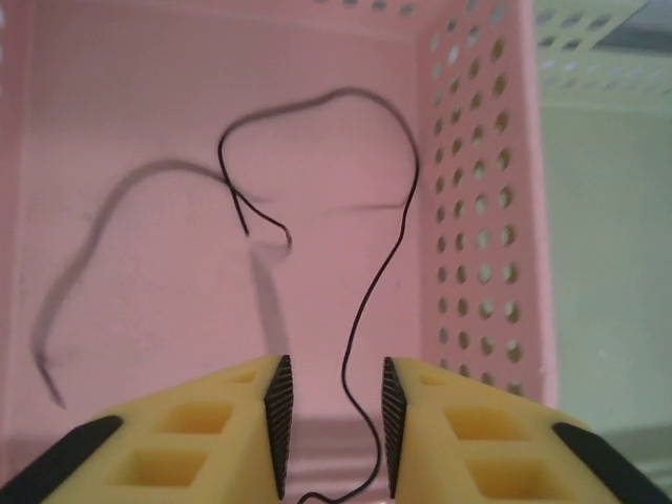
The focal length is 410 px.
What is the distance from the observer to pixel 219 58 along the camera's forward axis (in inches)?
7.89

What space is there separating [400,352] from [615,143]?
196 mm

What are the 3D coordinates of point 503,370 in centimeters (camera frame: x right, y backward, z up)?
(6.6, -15.9, -4.6)

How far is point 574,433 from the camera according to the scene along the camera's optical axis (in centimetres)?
6.2

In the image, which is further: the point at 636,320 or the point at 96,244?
the point at 636,320

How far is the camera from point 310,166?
0.21m

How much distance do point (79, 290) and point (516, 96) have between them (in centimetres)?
19.8

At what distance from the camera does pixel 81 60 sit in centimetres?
18.5

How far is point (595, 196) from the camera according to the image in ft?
0.83

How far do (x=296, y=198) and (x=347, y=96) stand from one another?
2.42 inches

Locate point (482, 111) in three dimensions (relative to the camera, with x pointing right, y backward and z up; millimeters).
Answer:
(63, -172, 59)

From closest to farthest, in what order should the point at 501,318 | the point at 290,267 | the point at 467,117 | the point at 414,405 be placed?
1. the point at 414,405
2. the point at 501,318
3. the point at 467,117
4. the point at 290,267

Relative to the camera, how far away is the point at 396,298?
0.21 m

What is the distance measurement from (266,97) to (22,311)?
14.6 centimetres

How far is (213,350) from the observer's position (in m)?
0.19

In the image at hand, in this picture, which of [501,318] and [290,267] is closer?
[501,318]

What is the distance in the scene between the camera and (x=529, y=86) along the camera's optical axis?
148 mm

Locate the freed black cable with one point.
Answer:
(354,327)
